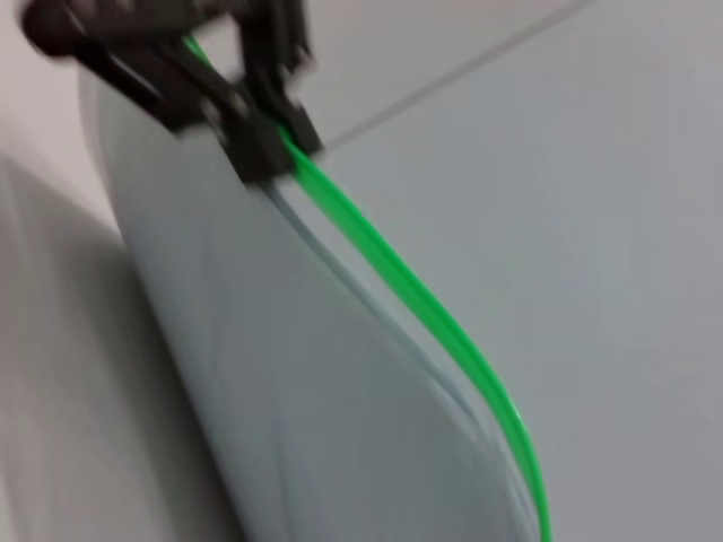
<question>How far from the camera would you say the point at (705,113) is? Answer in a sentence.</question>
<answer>The distance from the camera to the point at (705,113) is 17.0 inches.</answer>
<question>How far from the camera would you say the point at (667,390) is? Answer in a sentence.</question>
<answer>The distance from the camera to the point at (667,390) is 14.7 inches.</answer>
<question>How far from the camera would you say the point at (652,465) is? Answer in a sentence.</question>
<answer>The distance from the camera to the point at (652,465) is 14.2 inches.</answer>
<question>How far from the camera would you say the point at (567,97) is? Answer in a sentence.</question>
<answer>The distance from the camera to the point at (567,97) is 17.7 inches.</answer>
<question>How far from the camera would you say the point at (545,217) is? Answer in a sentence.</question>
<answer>The distance from the camera to the point at (545,217) is 16.5 inches.</answer>
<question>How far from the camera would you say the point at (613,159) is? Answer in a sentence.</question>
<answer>The distance from the camera to the point at (613,159) is 16.9 inches.</answer>
